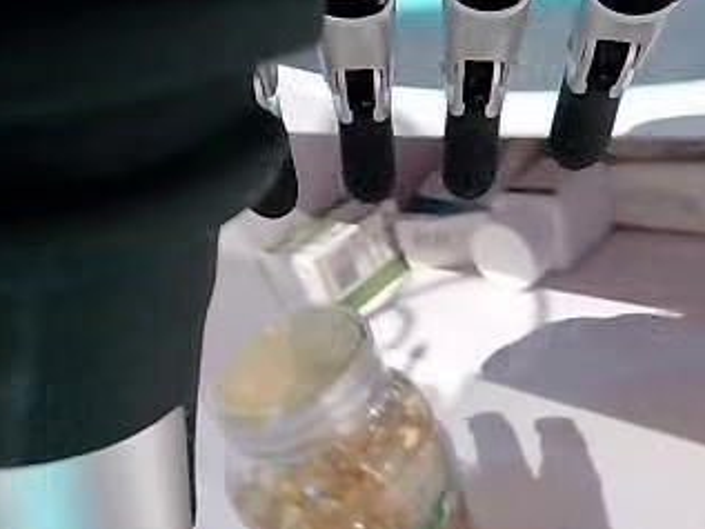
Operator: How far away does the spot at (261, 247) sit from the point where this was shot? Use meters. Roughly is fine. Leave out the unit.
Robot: 0.34
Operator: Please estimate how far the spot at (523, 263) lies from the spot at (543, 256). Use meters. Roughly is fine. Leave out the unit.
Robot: 0.01
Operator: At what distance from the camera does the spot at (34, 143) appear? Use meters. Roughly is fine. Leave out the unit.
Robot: 0.05
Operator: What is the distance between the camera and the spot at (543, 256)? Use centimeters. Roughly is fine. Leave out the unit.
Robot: 30
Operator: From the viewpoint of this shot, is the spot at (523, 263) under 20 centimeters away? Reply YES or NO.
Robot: NO
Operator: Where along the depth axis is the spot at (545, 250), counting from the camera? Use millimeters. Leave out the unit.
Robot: 296
